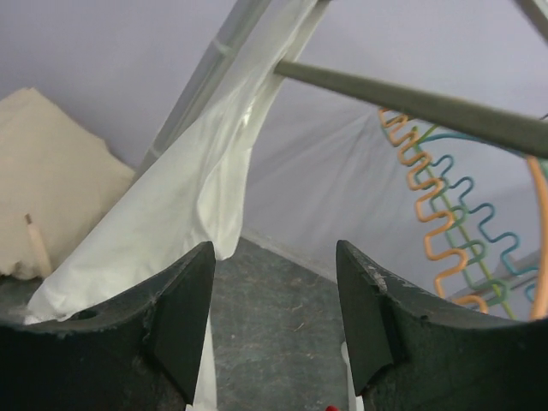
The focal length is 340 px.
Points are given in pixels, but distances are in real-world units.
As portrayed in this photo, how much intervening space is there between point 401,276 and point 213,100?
711 mm

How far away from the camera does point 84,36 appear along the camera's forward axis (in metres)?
0.486

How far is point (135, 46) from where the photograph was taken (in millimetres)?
492

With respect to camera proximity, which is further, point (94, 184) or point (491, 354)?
point (94, 184)

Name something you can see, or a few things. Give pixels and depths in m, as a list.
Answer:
- white t-shirt [163,214]: 0.275 m

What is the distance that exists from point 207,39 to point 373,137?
307 millimetres

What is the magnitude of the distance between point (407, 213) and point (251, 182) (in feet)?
1.082

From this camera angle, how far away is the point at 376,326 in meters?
0.089

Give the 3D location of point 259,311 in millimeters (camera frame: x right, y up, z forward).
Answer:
(-37, -193, 606)

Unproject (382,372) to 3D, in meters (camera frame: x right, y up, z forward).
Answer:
(0.026, -0.042, 0.084)

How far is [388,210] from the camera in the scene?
26.90 inches

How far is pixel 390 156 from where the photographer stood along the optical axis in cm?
59.8

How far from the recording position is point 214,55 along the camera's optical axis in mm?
255

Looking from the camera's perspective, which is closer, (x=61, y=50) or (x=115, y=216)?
(x=115, y=216)

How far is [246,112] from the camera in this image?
243mm

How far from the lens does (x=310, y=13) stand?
228 millimetres

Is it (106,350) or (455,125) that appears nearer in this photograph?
(106,350)

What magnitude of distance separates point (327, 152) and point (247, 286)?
11.31 inches
